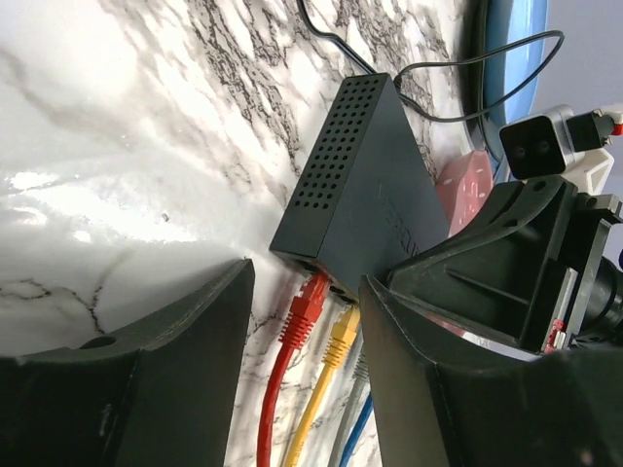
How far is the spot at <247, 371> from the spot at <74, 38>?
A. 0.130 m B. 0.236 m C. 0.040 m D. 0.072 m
A. 0.130 m
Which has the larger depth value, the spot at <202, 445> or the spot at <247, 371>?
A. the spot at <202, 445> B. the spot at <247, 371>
B. the spot at <247, 371>
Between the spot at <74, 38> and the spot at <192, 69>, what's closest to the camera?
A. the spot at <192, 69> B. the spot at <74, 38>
B. the spot at <74, 38>
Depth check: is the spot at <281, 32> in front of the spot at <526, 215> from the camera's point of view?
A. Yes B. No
A. Yes
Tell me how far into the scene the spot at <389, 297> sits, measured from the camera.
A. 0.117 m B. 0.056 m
A. 0.117 m
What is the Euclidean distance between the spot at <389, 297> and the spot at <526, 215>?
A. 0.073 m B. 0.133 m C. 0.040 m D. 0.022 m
B. 0.133 m
